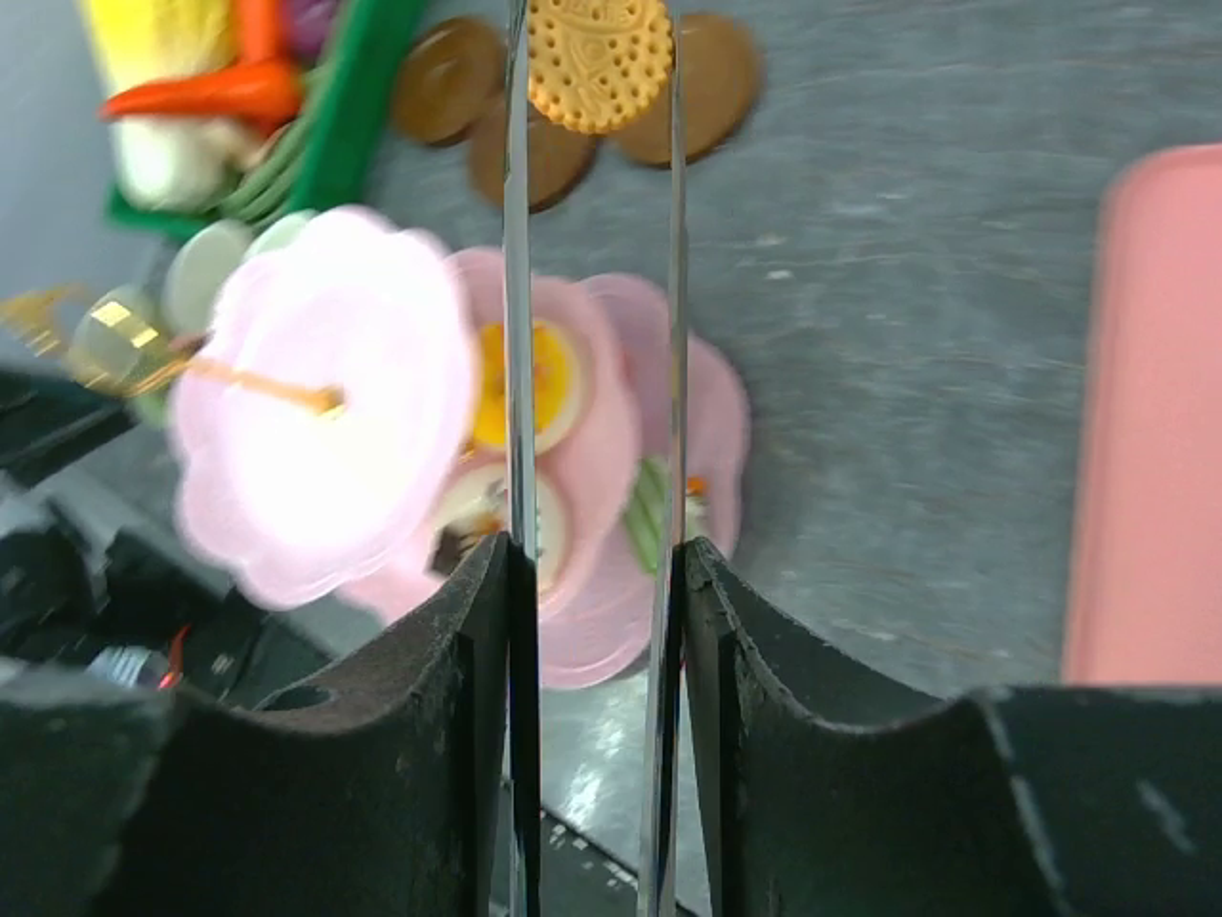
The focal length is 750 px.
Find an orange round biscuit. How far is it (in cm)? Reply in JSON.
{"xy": [600, 52], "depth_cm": 21.2}
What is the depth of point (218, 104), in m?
0.585
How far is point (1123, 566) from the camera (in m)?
0.351
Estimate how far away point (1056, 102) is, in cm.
40.6
